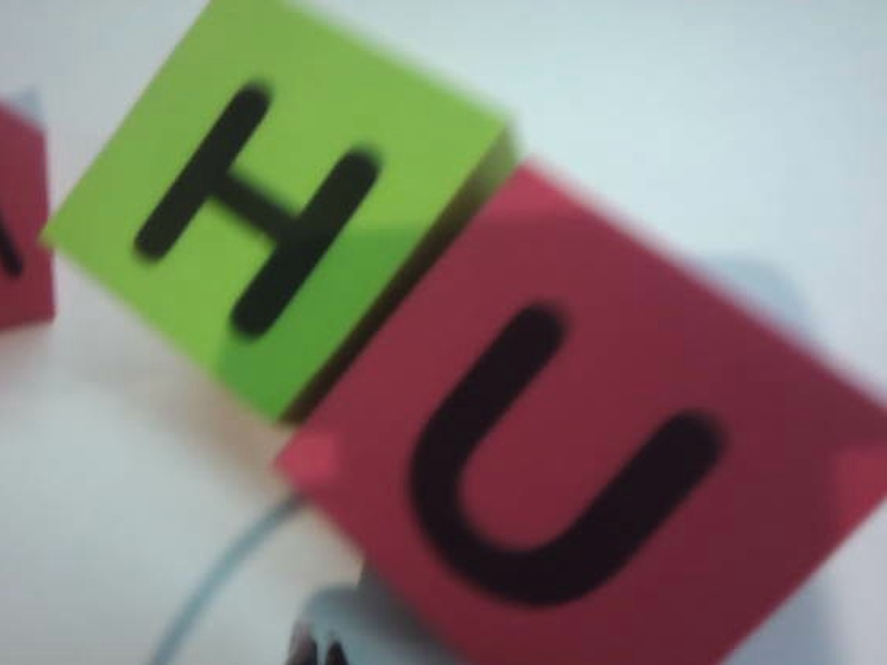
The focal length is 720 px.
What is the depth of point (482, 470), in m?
0.080
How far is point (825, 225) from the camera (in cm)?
12.2
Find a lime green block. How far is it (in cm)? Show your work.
Position in the image: (340, 96)
Opposite edges: (165, 333), (385, 54)
Span in the image = √((385 − 165)² + (333 − 54)²) = 355 px
Real span ≈ 4.7 cm
Distance = focal length × real span / span in the image = 720 × 4.7 / 355 = 9.5 cm
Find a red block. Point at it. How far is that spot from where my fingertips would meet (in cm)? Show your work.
Where the fingertips would meet: pixel (320, 661), depth ≈ 9.6 cm
Red block: pixel (595, 470), depth ≈ 7.7 cm
Ahead = object depth − fingertip depth = 7.7 − 9.6 = -1.9 cm
Right of the fingertips ≈ 3.1 cm
Down from the fingertips ≈ -2.8 cm
Total distance = √(ahead² + right² + down²) = √((-1.9)² + 3.1² + (-2.8)²) = 4.6 cm
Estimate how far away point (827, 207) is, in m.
0.122
